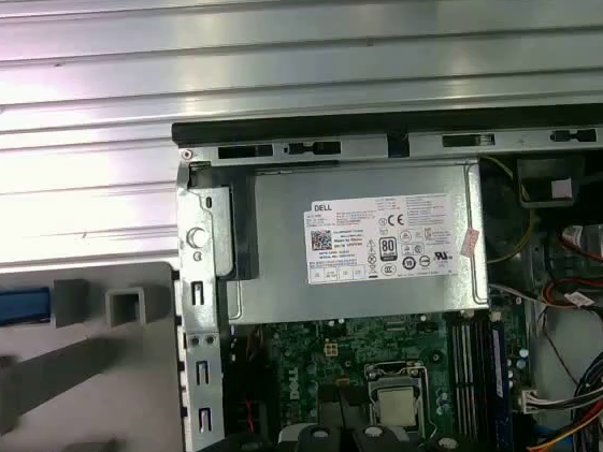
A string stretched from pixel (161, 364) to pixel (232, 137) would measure 24.0 cm.
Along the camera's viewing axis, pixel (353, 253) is 21.9 cm out.
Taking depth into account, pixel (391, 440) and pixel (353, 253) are 12.1 cm apart.
